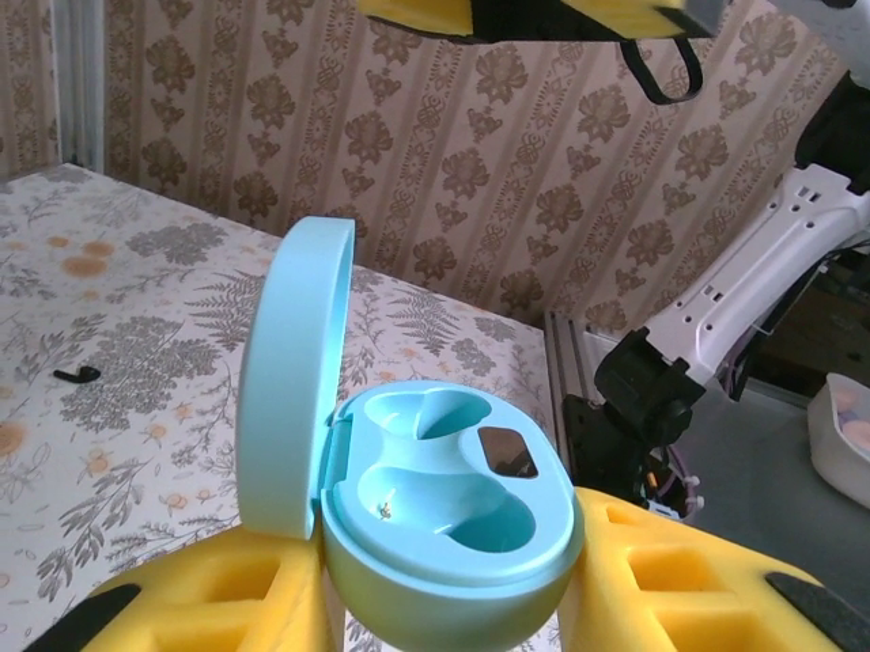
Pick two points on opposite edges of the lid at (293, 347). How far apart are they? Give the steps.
Actual size ≈ 4.4 cm
Edges: (267, 533), (312, 217)
Size in the image = √((312 - 267)² + (533 - 217)²) = 319 px
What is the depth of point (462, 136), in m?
0.710
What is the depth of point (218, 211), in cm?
80.7
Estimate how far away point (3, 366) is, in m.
0.417
